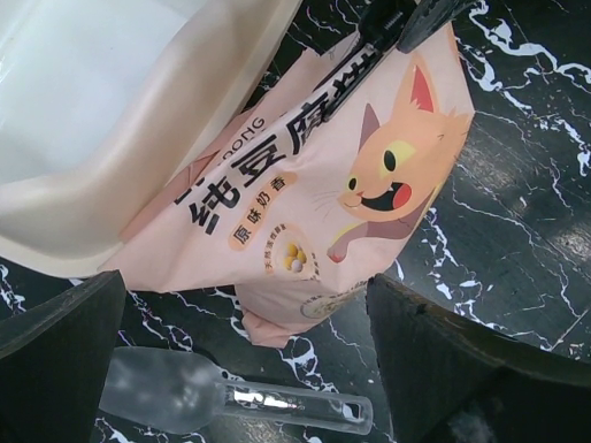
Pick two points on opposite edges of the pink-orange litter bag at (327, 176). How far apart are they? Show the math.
Real size ≈ 18.8 cm
Opposite edges: (218, 284), (457, 50)
Size in the image = sqrt((457 - 218)^2 + (284 - 50)^2) = 334 px
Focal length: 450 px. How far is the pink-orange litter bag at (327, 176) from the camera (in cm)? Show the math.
Distance from the camera = focal length * real size / size in the image = 450 * 18.8 / 334 = 25.3 cm
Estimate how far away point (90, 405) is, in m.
0.121
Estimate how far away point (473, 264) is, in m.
0.361
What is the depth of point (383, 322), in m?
0.133
